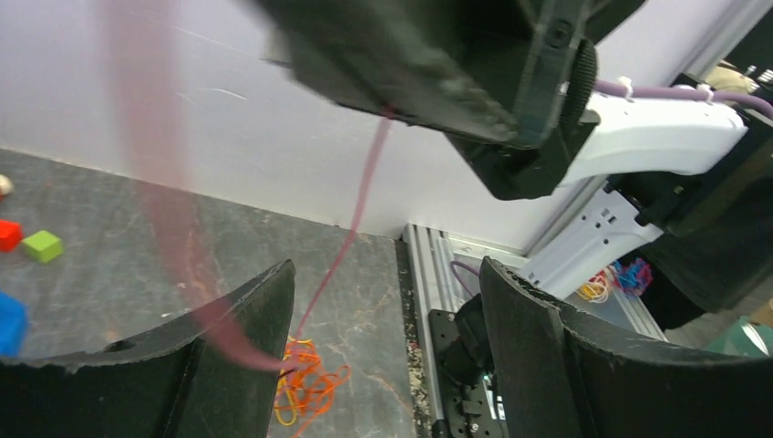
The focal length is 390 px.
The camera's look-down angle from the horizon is 37 deg.
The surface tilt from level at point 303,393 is 0 deg.
